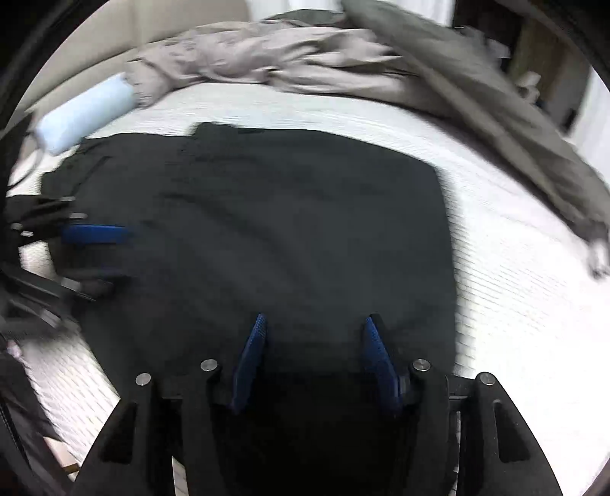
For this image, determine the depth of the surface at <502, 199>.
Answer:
Maybe 0.226 m.
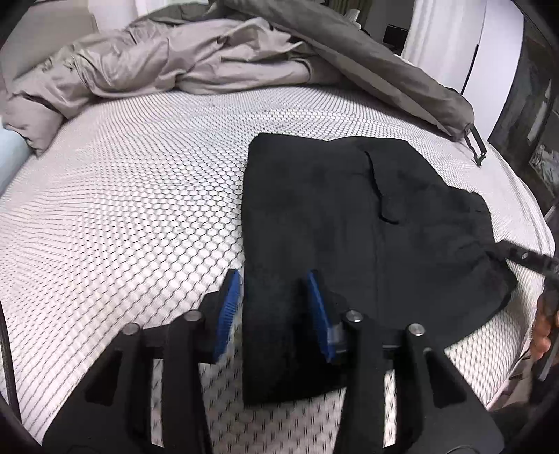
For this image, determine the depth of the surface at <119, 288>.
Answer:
Maybe 0.125 m.
